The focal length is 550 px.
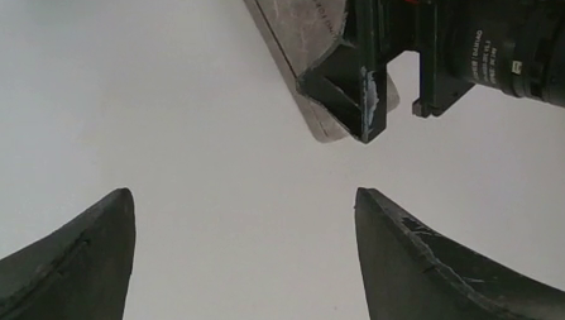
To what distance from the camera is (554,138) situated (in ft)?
1.76

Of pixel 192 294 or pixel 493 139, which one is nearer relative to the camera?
pixel 192 294

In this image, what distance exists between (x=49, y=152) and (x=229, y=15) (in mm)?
160

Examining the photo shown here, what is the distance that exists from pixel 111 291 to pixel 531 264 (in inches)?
17.83

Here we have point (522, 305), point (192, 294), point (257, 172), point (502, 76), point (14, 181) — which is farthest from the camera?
point (257, 172)

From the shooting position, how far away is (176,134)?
0.36 meters

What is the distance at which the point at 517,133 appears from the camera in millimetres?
513

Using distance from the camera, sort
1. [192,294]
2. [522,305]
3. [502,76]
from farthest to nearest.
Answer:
1. [192,294]
2. [502,76]
3. [522,305]

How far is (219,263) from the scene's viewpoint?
354 mm

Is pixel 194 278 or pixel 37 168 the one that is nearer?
pixel 37 168

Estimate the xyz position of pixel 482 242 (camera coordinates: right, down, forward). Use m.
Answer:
(0.166, 0.068, 0.467)

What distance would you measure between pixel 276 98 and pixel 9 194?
0.19 m

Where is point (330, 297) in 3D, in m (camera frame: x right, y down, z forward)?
(0.033, 0.096, 0.389)

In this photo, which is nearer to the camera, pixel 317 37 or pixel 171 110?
pixel 171 110

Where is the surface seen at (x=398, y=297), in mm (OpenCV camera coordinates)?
(22, 26, 107)

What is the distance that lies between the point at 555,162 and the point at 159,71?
38.7cm

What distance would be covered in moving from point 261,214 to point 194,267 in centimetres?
5.9

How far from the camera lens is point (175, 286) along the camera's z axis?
33.8 centimetres

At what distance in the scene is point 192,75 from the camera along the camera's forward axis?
14.51 inches

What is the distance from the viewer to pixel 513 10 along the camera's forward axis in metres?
0.27

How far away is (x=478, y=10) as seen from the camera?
0.922ft

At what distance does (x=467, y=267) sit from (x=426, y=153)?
0.37 m

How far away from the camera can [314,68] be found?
13.68 inches
